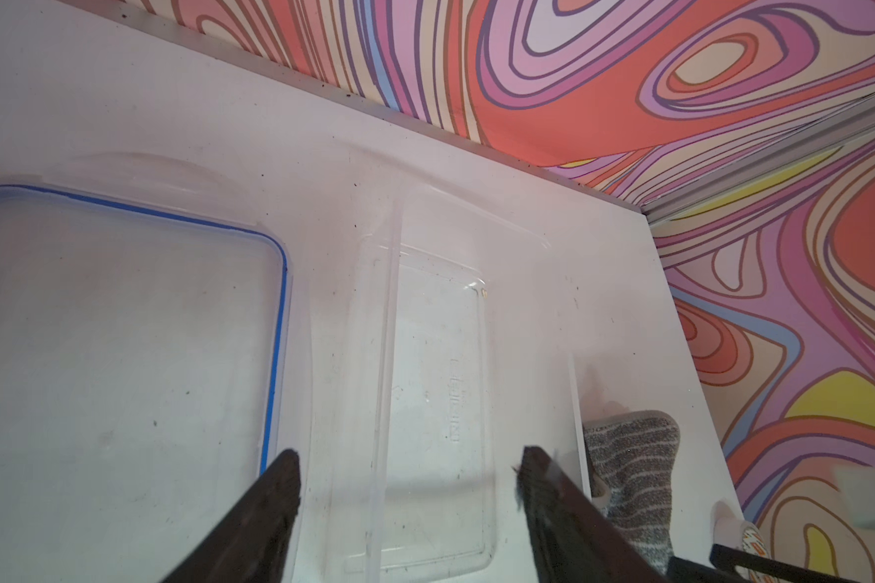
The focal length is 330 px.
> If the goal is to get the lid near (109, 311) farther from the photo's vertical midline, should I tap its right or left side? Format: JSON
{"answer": "right"}
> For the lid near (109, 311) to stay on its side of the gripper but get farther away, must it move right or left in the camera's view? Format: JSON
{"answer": "left"}
